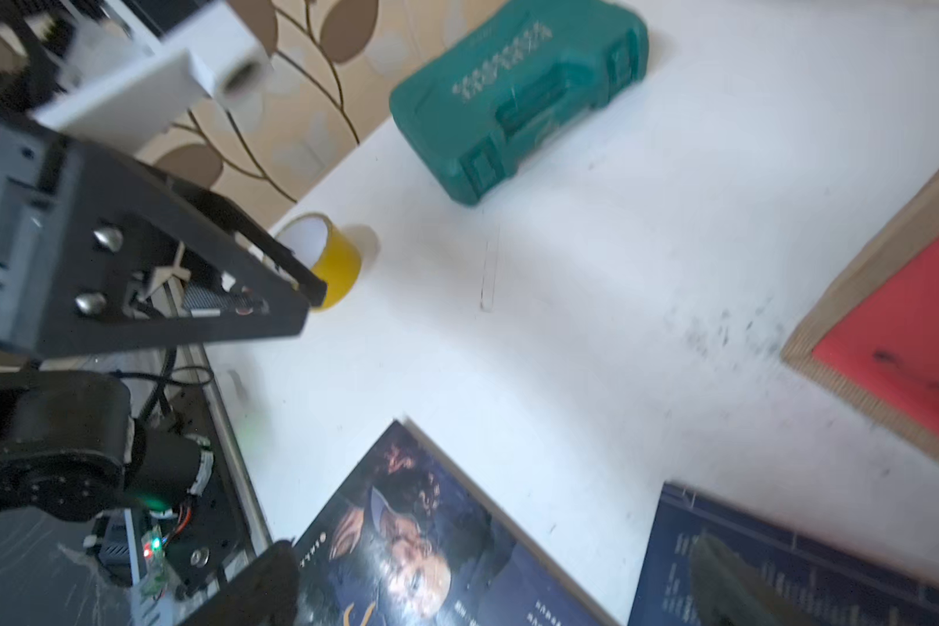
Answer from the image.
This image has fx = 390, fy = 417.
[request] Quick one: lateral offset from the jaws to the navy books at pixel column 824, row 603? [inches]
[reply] Right by 6.6 in.
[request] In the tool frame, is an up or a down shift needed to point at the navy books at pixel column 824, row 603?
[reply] Down.
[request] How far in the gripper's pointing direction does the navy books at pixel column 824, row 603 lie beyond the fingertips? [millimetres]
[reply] 58 mm.
